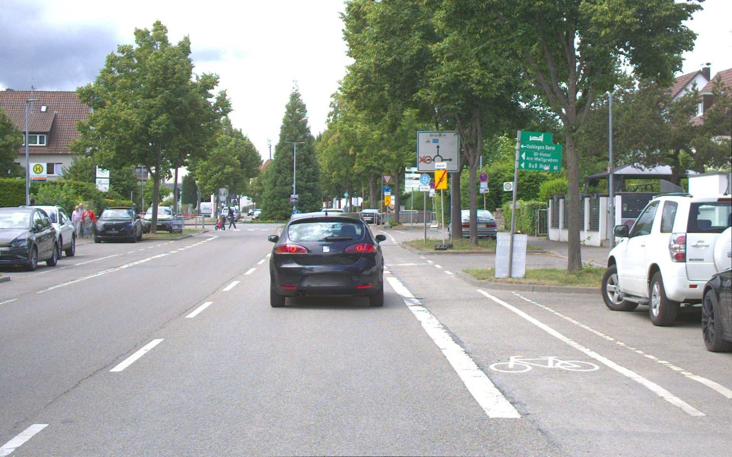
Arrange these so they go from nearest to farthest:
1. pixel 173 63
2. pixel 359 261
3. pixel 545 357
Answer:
pixel 545 357 → pixel 359 261 → pixel 173 63

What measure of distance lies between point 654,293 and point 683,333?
4.46 feet

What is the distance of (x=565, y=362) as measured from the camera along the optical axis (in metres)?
12.9

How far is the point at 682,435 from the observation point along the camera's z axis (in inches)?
342

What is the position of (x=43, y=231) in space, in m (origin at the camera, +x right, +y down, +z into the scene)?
(-7.93, 0.19, 32.40)

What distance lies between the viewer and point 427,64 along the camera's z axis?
4280 centimetres

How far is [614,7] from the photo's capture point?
76.5ft

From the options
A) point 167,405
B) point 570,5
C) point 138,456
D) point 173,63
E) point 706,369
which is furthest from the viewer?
point 173,63

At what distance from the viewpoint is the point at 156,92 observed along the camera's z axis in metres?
68.9

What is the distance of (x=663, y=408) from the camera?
9868 mm

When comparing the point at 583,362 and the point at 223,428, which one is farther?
the point at 583,362

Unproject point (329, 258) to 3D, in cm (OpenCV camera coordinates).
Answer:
(-48, 50, 1876)

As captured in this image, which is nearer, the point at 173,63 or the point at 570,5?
the point at 570,5

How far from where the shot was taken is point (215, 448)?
8275 millimetres

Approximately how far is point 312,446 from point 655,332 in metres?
8.46

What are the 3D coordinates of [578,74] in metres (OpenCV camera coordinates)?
(4.15, -2.87, 25.26)

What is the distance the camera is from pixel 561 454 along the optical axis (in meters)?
8.16

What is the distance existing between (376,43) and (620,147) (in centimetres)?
865

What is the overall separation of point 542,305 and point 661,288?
12.4 ft

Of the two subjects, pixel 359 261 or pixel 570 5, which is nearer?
pixel 359 261

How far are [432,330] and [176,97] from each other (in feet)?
172

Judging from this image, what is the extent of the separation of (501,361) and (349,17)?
121 feet

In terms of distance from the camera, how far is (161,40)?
2710 inches
